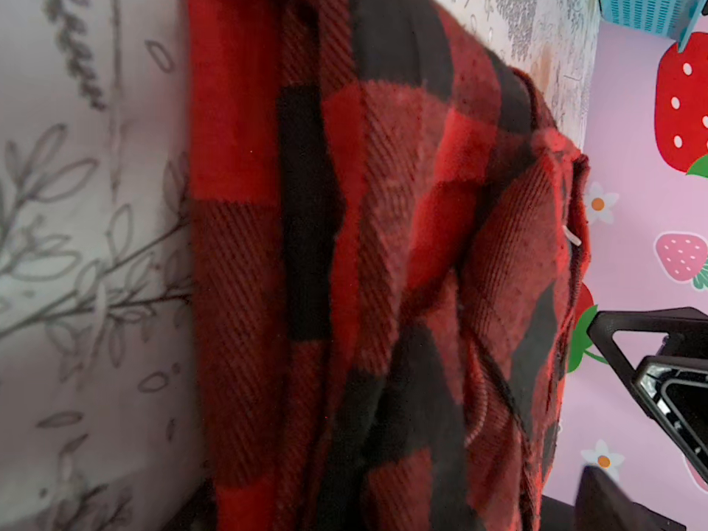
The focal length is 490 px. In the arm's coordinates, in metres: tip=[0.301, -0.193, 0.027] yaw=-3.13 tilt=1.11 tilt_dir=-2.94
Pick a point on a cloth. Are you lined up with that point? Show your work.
Cloth: at (342, 59)
Where the gripper would land if lowered vertically: (314, 451)
Offset right in the picture: about -0.008 m, ignoring height (the point only appears right of the landing spot because of the viewpoint)
Offset up in the picture: about 0.074 m
Picture right, in the arm's axes = (cos(yaw), sin(yaw)) = (cos(-3.13), sin(-3.13)) = (-1.000, -0.012)
Picture up, in the arm's axes = (-sin(yaw), cos(yaw)) = (0.012, -1.000)
Move = offset right * picture right + offset up * picture up = -0.008 * (-1.000, -0.012) + 0.074 * (0.012, -1.000) = (0.009, -0.074) m
Target = tip + move = (0.301, -0.193) + (0.009, -0.074) = (0.310, -0.267) m
Distance to move = sqrt(0.009^2 + (-0.074)^2) = 0.075 m
Lined up (within 0.02 m)? 0.075 >= 0.02, so no
